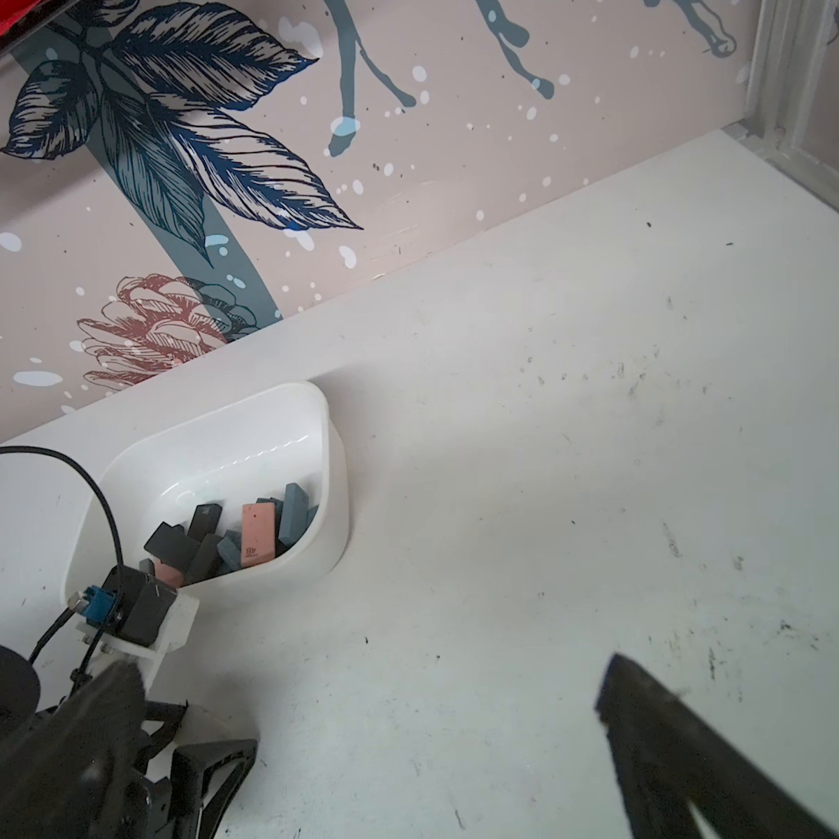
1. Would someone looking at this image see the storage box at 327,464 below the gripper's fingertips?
no
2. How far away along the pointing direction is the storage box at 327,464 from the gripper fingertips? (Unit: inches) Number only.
9.1
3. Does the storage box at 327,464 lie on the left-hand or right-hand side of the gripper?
left
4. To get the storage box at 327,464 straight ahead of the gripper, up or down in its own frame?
down
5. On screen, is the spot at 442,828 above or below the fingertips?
below
